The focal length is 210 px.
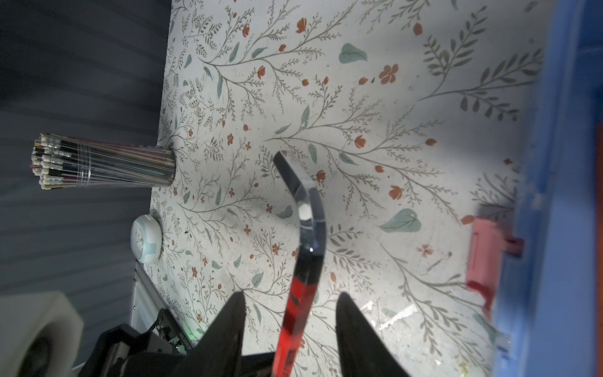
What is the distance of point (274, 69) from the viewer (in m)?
0.278

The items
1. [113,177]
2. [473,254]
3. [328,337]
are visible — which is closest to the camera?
[473,254]

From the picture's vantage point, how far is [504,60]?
146 mm

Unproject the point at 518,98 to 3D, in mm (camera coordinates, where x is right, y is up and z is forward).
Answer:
(154, 54, 142)

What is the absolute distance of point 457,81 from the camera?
162mm

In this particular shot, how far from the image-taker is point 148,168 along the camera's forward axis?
1.367 feet

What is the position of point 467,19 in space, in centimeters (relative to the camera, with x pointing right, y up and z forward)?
(13.3, 11.5, 15.8)

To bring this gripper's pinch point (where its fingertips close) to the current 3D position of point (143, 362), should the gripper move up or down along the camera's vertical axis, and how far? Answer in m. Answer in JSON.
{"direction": "down", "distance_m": 0.039}

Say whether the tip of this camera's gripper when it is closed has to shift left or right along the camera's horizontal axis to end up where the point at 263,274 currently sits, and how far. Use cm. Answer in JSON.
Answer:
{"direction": "left", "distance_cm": 3.6}

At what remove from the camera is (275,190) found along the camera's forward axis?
27.7cm

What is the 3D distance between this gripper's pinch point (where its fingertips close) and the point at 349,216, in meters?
0.137

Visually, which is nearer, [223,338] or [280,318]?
[223,338]

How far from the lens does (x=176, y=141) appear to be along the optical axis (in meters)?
0.449

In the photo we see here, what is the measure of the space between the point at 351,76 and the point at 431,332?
22.5cm

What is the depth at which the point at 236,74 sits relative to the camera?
1.068 ft

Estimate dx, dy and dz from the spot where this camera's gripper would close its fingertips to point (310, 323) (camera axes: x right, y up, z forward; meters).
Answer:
(0.024, -0.100, 0.150)

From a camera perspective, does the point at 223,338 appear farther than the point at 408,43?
No

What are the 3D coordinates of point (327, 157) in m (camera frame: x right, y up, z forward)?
(0.040, 0.027, 0.230)

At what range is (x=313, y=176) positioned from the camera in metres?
0.242

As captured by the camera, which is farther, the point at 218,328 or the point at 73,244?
the point at 73,244

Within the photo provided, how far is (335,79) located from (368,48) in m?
0.038

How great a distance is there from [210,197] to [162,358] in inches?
10.73

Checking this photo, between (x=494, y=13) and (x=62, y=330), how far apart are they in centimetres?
29.6

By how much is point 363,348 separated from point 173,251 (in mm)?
490

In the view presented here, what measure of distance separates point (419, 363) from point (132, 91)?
671 mm

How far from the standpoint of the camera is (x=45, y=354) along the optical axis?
7.7 cm

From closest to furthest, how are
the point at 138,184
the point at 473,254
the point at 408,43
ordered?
the point at 473,254
the point at 408,43
the point at 138,184
